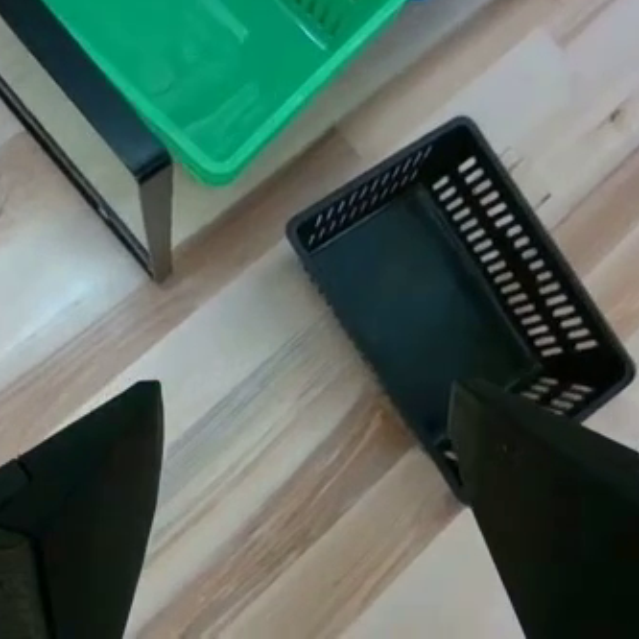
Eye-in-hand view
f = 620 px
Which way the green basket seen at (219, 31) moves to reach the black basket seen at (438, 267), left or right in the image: right.
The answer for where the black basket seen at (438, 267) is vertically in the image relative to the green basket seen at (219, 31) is down.
